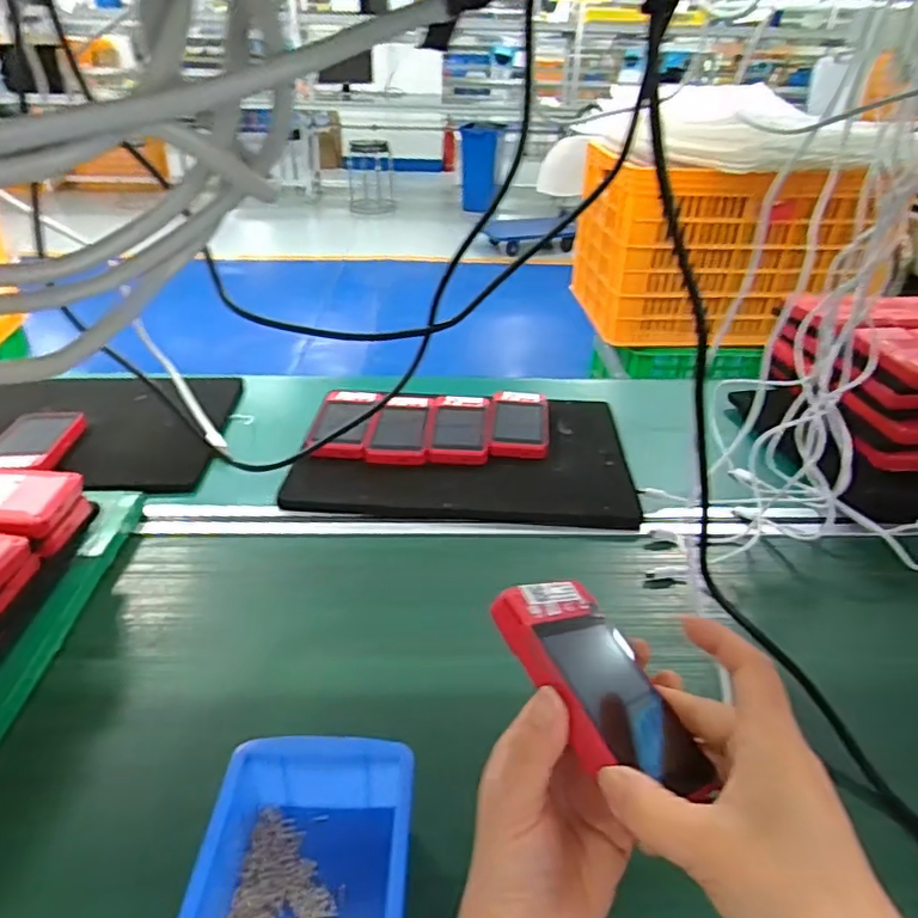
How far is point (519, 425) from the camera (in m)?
0.74
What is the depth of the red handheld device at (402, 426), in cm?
73.5
